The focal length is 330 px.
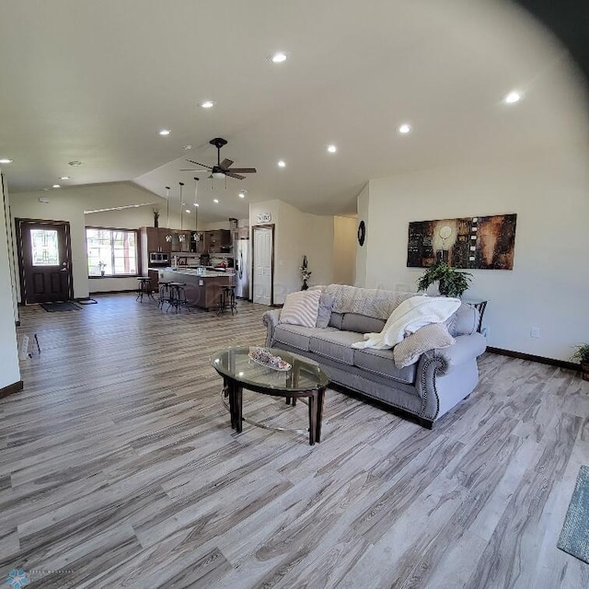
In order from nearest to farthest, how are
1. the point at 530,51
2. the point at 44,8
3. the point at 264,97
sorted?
the point at 44,8, the point at 530,51, the point at 264,97

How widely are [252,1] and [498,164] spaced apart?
3.86 m

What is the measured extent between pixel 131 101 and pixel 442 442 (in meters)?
4.10

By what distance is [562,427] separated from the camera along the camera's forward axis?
2648 millimetres

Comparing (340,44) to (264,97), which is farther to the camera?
(264,97)

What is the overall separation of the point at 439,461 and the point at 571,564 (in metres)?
0.79

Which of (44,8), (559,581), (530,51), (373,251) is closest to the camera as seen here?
(559,581)

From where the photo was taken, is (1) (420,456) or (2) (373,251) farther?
(2) (373,251)

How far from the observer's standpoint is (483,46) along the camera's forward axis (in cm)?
273

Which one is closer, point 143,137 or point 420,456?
point 420,456

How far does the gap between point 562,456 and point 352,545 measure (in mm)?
1724

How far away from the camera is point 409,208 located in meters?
5.41

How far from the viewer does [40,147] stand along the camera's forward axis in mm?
4199

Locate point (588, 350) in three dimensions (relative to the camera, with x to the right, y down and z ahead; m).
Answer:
(3.28, 0.62, 3.64)

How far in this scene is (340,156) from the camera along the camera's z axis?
537 centimetres

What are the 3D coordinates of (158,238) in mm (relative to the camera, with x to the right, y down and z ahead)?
(-4595, -1885, 11039)

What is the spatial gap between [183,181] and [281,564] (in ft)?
27.2

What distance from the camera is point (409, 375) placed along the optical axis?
267cm

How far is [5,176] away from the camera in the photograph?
5.66m

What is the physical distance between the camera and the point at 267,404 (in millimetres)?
2996

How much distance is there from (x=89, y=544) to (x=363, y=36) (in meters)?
3.83

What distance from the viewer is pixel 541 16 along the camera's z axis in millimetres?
2193

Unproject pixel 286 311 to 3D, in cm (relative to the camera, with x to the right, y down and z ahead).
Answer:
(-10, 21, 398)
